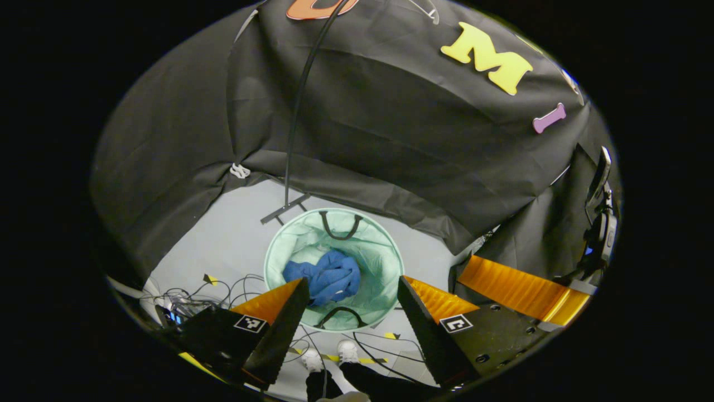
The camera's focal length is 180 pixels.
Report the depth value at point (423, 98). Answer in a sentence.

The camera is separated from point (423, 98) by 0.495 m.

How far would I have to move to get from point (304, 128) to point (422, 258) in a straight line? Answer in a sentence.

Taking depth into account, point (304, 128) and point (422, 258) are 0.964 m apart.

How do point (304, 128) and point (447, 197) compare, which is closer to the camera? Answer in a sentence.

From the camera's viewpoint, the closer of point (304, 128) and point (447, 197) is point (304, 128).

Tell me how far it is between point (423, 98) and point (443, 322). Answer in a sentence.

As the crow flies, point (423, 98) to point (443, 322) is 0.681 m.

